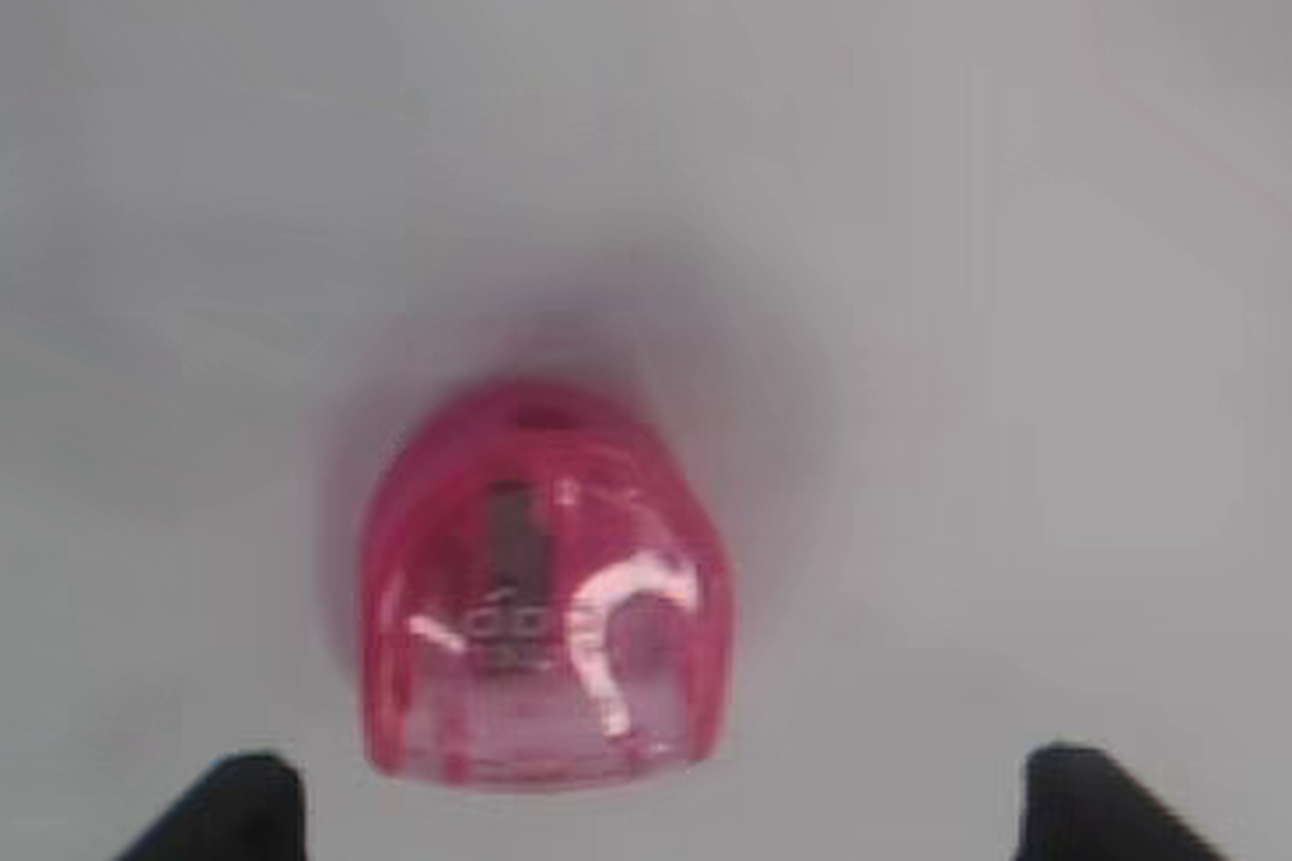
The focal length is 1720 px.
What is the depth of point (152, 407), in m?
0.167
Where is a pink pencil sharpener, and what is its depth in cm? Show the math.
Pixel: (540, 565)
Opposite edges: (546, 383), (546, 789)
Span in pixels = 789 - 383 = 406 px
True span ≈ 4.0 cm
Depth = focal length · true span / span in pixels = 1720 · 4.0 / 406 = 16.9 cm
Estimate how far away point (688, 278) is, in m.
0.173
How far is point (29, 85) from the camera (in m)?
0.155
